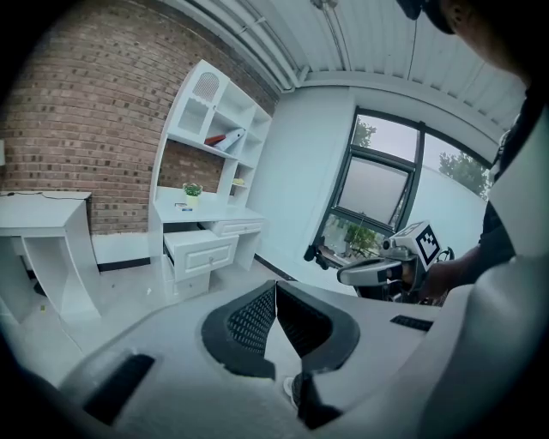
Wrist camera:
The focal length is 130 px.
From the viewpoint of this photo, the point at (296, 237) is 1.57 m away.
Looking through the camera, the point at (267, 269) is about 1.77 m away.
The depth of the point at (307, 166) exceeds that of the point at (190, 266) by 0.90 m.
The estimated depth of the point at (339, 113) from the camera is 1.25 m.
From the lens, the point at (346, 121) is about 1.22 m away.
A string stretched from the point at (267, 167) to the point at (346, 121) would measure 1.18 m.
The estimated depth of the point at (267, 167) from the camera is 1.73 m.
